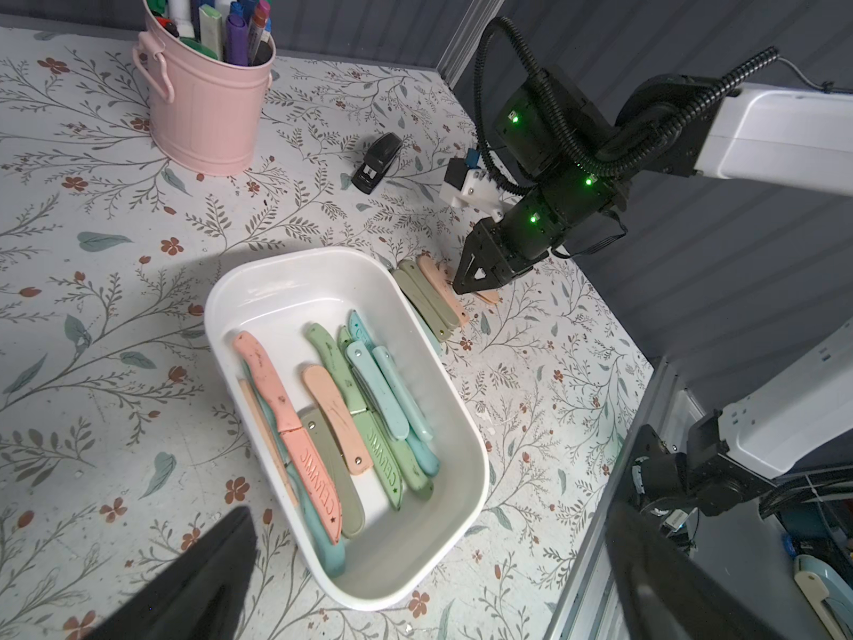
**Question:** Give the pixel coordinates of a black stapler.
**Answer:** (376, 161)

